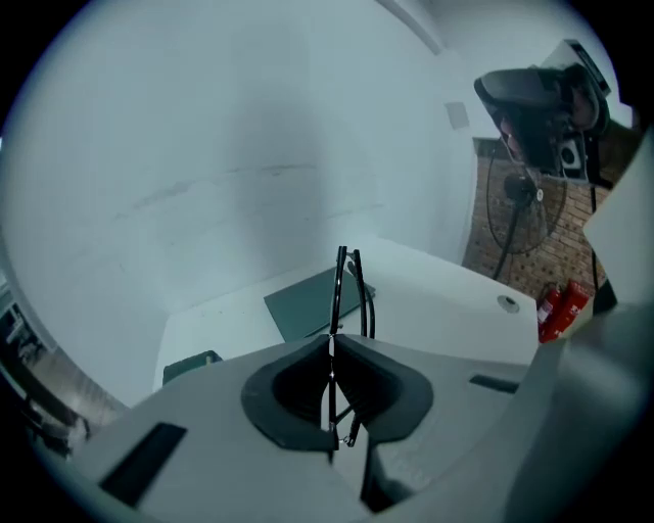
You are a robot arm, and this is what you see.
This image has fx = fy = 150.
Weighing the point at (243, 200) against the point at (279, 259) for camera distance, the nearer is the point at (243, 200).
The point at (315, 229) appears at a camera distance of 46.9 cm.
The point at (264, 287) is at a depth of 40.0 cm.
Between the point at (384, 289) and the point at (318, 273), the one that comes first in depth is the point at (384, 289).
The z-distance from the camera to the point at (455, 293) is 30.6 cm.
